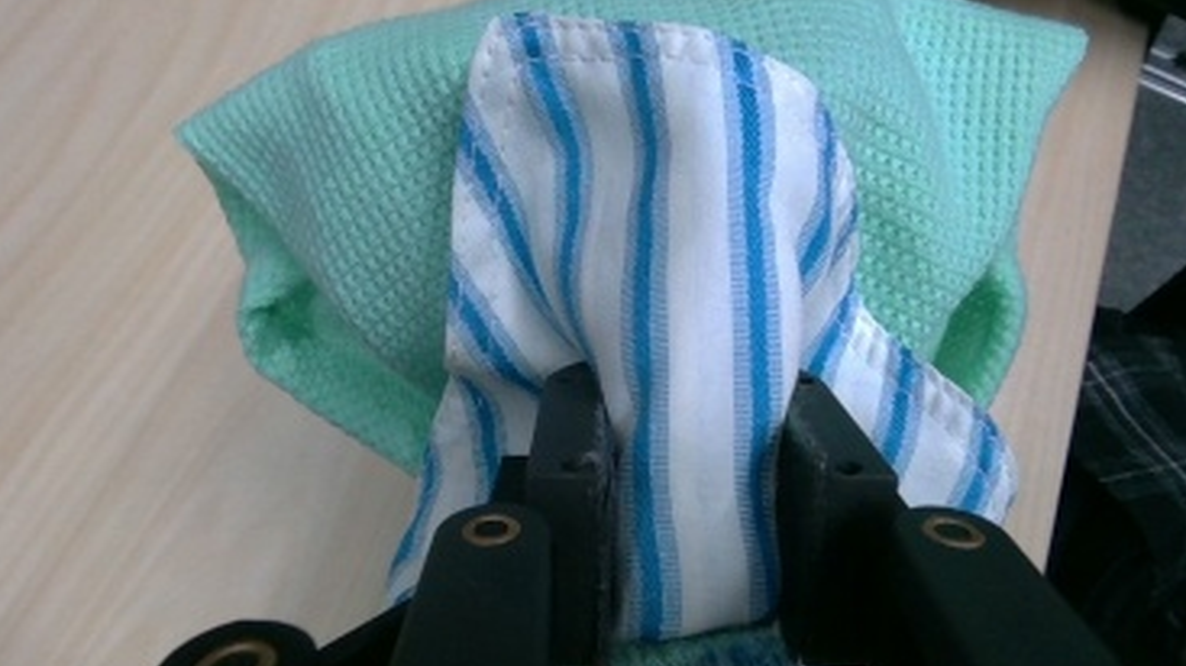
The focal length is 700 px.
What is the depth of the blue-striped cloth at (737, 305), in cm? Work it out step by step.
True span ≈ 7.1 cm
Edges: (686, 635), (775, 63)
Apparent span = √((775 − 686)² + (635 − 63)²) = 579 px
Distance from the camera = focal length × true span ÷ apparent span = 700 × 7.1 ÷ 579 = 8.6 cm
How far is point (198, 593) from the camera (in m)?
0.20
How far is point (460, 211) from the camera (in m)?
0.10
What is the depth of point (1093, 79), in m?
0.30
